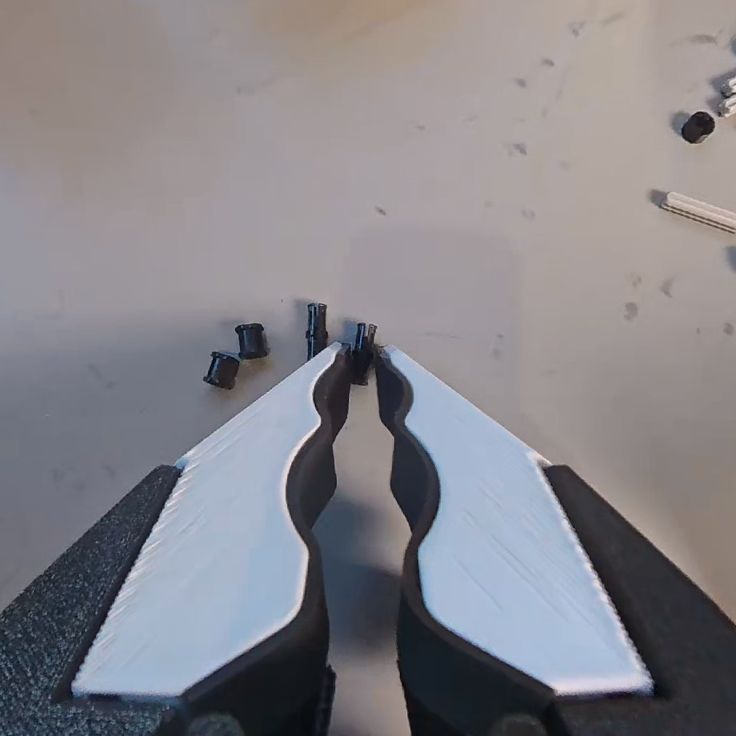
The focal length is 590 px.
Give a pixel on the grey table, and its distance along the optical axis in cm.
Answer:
(52, 164), 16.4 cm

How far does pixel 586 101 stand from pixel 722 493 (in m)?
0.12

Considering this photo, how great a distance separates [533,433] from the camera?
0.15 metres

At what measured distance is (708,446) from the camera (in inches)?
6.10

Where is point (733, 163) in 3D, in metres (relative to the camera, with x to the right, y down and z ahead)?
(0.103, -0.056, 0.170)

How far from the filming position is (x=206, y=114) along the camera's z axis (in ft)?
0.55

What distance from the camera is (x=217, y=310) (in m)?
0.16

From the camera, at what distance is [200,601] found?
0.233 feet

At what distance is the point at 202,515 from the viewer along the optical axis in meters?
0.08

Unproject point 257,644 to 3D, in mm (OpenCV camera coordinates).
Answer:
(-13, 32, 65)

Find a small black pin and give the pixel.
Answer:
(361,344)

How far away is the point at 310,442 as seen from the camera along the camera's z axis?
0.327ft

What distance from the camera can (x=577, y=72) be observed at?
17.4 cm
